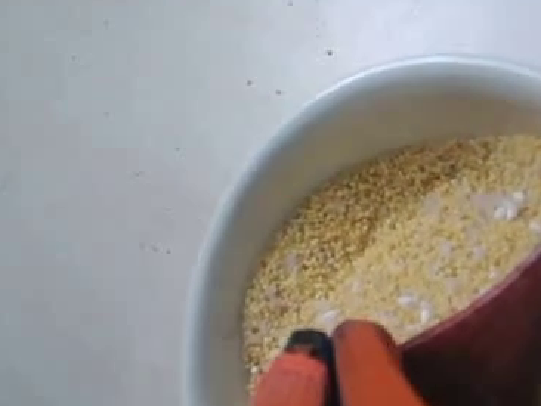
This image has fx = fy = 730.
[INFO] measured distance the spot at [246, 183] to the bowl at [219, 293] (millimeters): 30
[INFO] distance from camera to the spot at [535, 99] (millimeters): 138
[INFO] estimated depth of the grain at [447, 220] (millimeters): 166
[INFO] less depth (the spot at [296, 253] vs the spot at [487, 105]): spot at [487, 105]
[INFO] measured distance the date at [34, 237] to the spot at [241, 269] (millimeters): No date in view
